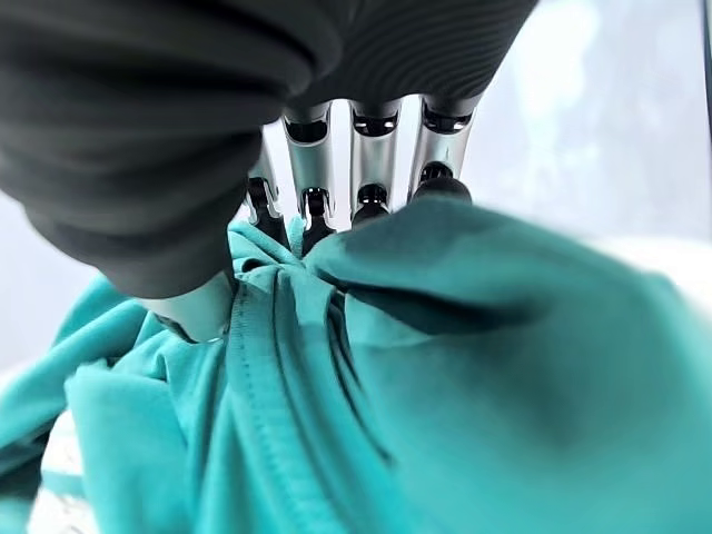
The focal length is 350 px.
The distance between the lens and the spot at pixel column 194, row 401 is 3.0 inches.
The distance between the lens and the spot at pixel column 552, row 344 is 2.8 inches.
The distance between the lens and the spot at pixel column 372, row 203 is 5.2 inches.
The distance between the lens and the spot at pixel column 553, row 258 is 3.1 inches.
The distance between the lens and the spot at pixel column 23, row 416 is 4.2 inches.
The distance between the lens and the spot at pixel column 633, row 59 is 11.5 inches.
